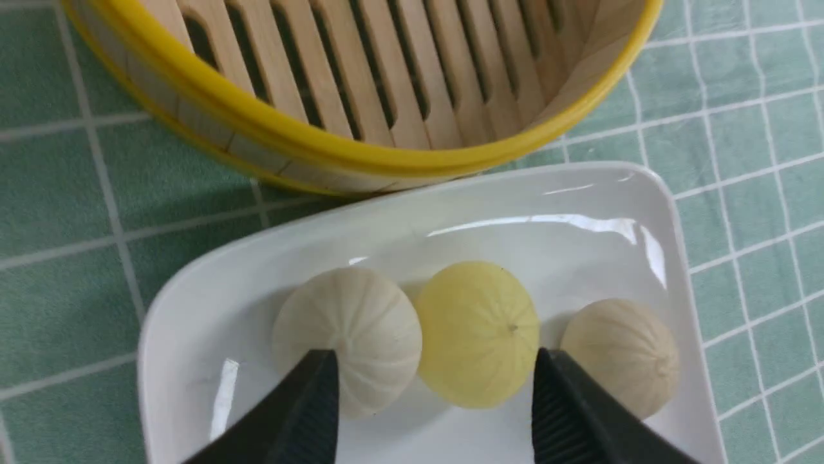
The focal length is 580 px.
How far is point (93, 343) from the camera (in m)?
0.20
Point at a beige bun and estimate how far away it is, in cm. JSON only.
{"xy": [621, 354], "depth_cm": 23.2}
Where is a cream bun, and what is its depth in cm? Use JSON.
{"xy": [347, 335], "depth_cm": 18.1}
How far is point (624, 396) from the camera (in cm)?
23.2
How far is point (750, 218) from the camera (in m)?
0.34
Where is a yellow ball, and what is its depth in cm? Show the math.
Pixel: (479, 331)
Edges: (467, 262), (487, 408)
Size in the image = √((487 - 467)² + (408 - 262)²) = 147 px
True size ≈ 5.3 cm
Depth = focal length × true size / size in the image = 580 × 5.3 / 147 = 20.9 cm
